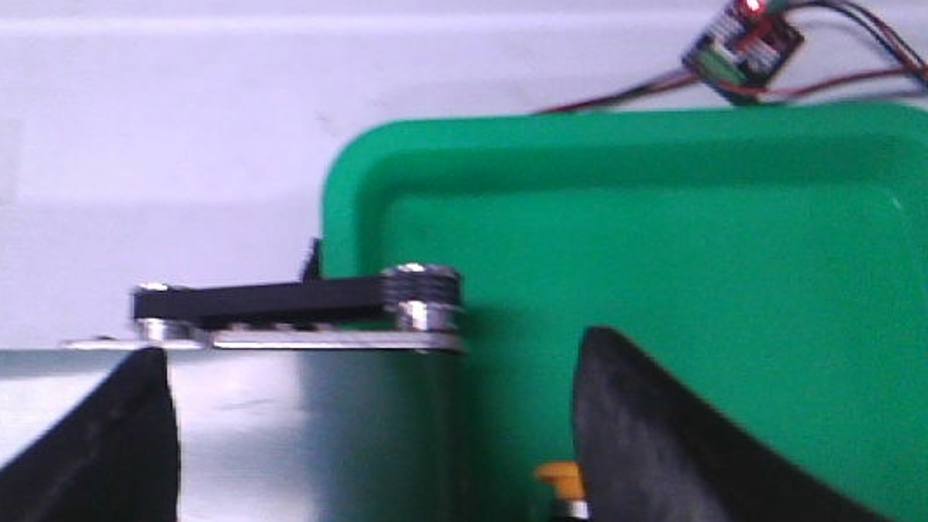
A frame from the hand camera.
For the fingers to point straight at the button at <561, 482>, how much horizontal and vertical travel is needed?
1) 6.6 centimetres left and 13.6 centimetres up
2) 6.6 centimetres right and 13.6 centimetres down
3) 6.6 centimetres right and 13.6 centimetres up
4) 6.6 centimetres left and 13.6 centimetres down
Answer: 2
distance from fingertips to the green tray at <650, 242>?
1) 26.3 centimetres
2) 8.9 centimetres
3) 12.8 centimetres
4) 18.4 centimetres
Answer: 1
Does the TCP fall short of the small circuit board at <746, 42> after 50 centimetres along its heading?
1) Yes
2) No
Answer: 2
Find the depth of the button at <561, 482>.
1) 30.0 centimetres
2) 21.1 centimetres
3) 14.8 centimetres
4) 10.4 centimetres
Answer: 1
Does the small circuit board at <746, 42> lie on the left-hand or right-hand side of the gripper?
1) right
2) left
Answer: 1
